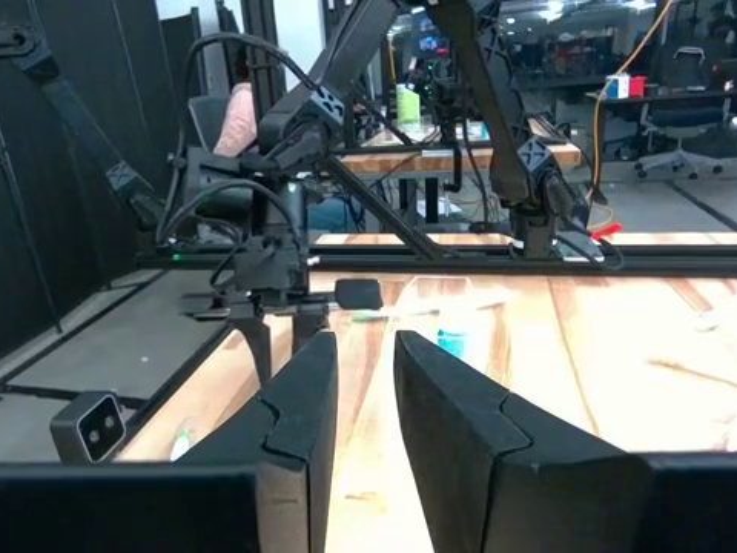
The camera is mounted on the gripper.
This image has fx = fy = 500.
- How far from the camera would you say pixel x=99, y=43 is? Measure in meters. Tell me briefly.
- Estimated at 2.76 m.
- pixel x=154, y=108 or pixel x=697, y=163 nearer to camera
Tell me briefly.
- Should be pixel x=154, y=108.
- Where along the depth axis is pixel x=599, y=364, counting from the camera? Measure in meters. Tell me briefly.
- Looks like 0.49 m.
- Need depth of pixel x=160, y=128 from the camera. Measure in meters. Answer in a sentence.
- Its depth is about 3.34 m.
